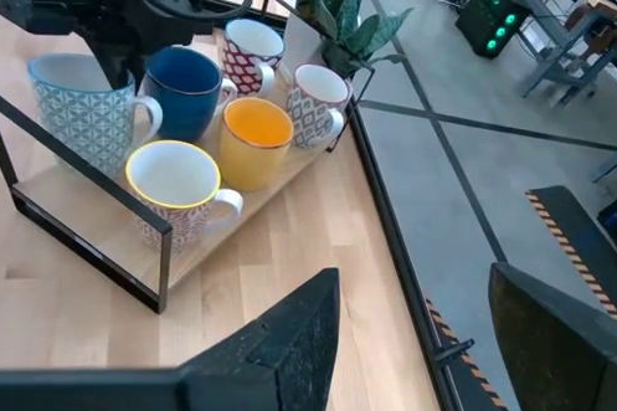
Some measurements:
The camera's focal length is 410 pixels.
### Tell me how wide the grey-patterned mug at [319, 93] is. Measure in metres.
Roughly 0.075 m.

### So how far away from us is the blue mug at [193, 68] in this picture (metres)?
Around 0.503 m.

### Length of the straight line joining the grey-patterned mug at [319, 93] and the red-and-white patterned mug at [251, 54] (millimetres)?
104 mm

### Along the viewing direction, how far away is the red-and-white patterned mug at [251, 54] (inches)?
21.4 in from the camera.

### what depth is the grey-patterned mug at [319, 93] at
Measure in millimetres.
The camera is 556 mm from the grey-patterned mug at [319, 93].

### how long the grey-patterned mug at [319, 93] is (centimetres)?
11.7 cm or so.

